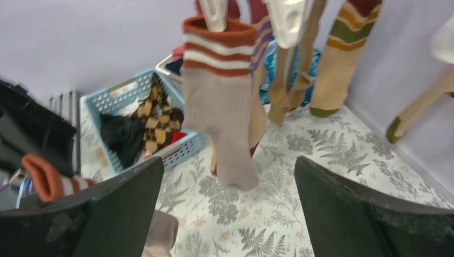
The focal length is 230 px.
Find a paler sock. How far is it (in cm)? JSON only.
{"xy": [339, 56], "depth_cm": 43.4}
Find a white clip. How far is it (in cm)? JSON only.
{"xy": [287, 28], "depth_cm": 15.0}
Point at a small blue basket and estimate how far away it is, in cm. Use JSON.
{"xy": [101, 104], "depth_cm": 64.1}
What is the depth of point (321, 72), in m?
0.47
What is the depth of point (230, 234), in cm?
45.2
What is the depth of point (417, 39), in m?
0.43
